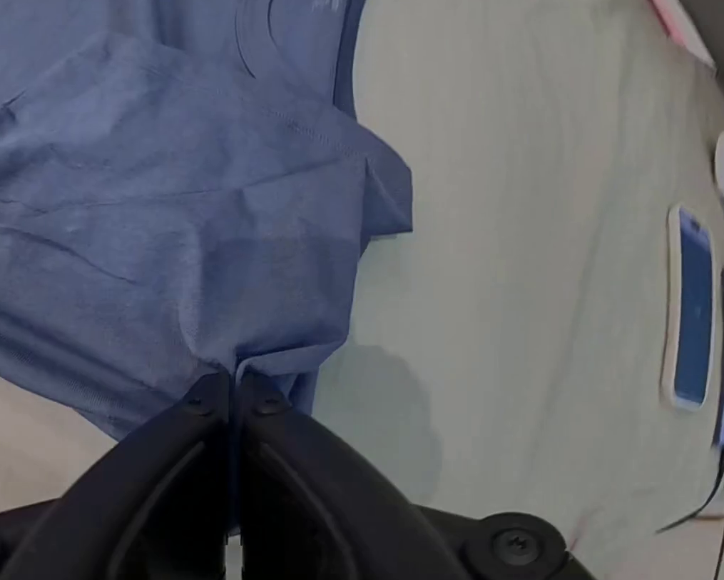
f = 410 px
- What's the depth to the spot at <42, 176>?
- ~13.3 cm
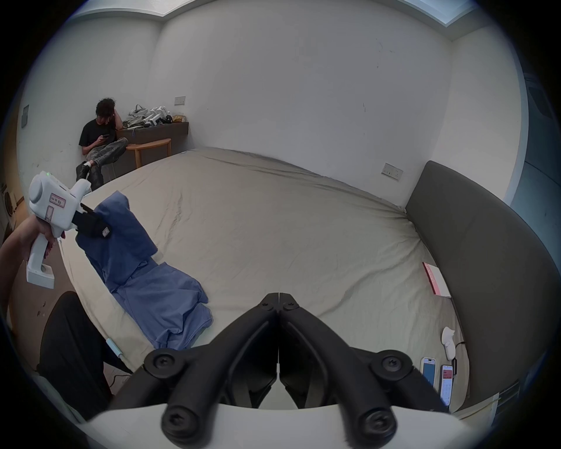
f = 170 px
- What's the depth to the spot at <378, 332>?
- ~34.7 cm
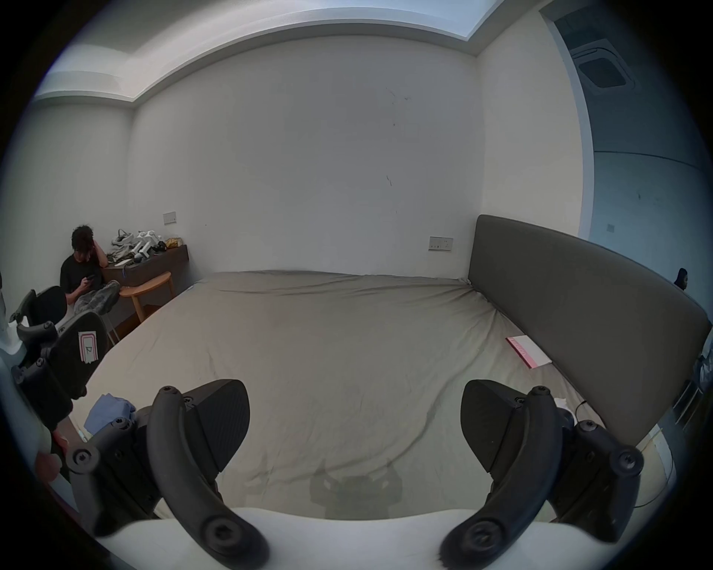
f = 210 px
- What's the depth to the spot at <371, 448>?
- ~40.4 cm
